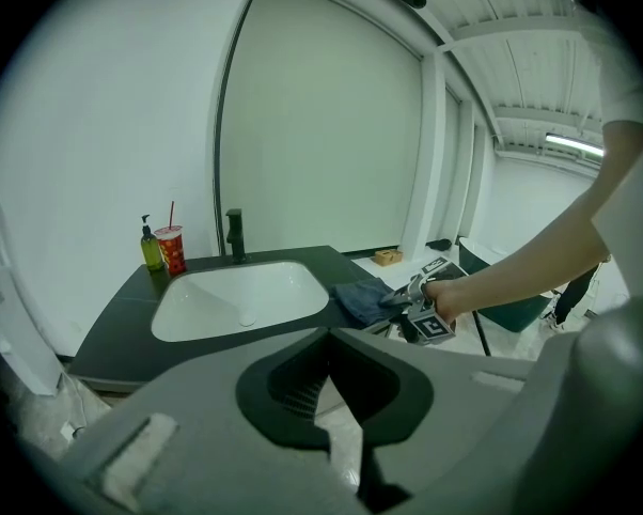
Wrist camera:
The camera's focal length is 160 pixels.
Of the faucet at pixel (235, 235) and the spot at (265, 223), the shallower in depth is the faucet at pixel (235, 235).
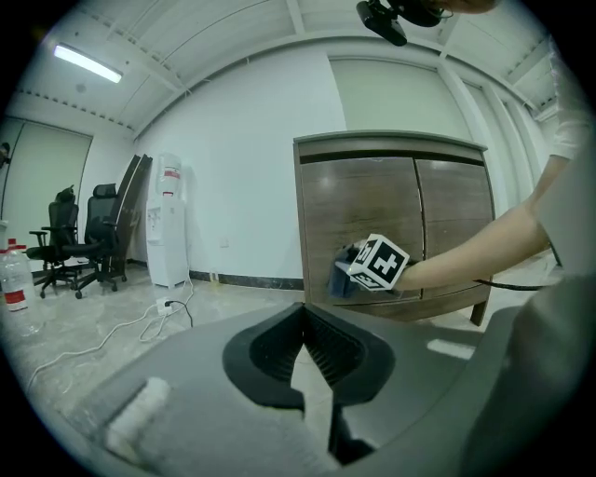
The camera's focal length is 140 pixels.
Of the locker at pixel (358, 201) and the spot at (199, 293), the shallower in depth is the locker at pixel (358, 201).
